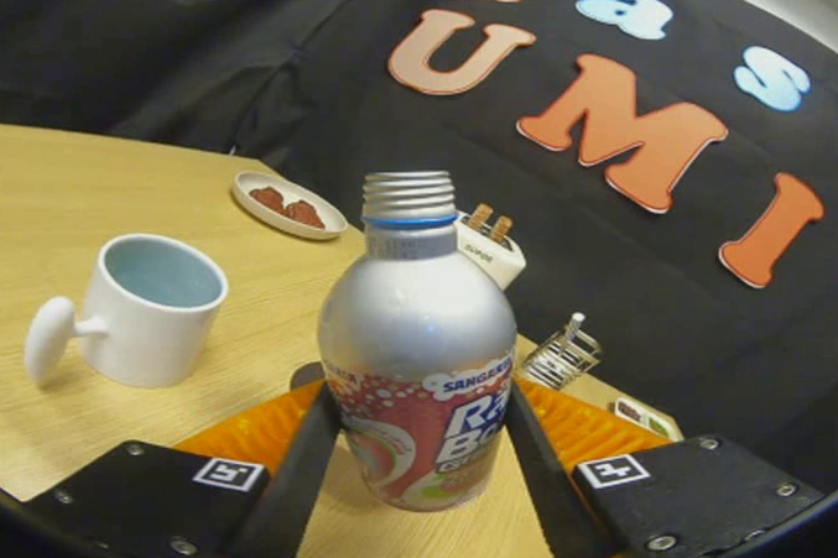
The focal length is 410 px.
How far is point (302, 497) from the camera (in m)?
0.088
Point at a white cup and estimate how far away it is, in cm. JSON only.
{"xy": [141, 308], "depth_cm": 18.5}
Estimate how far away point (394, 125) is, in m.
0.872
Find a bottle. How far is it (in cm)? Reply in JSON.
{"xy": [419, 340], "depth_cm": 10.3}
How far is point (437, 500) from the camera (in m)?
0.130
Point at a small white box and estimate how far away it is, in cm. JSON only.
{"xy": [492, 249], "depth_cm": 49.5}
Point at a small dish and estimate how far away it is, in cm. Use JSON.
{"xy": [289, 204], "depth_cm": 69.1}
